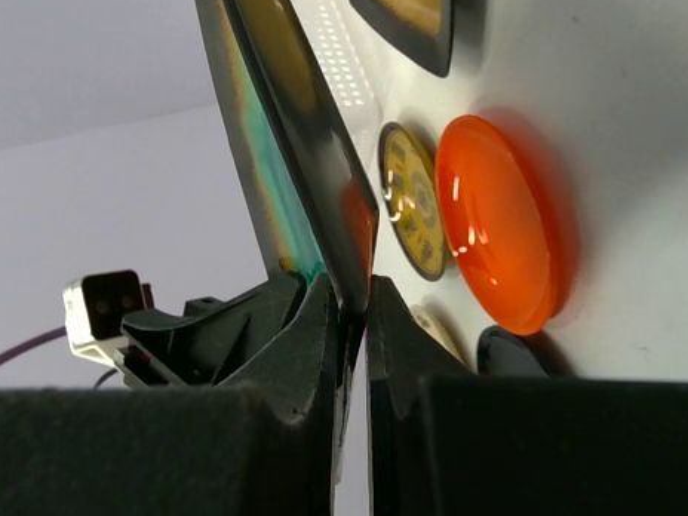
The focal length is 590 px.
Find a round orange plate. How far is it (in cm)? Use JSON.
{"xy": [493, 215], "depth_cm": 40.0}
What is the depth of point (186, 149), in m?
0.939
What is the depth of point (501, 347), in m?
0.421
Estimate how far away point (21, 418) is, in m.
0.034
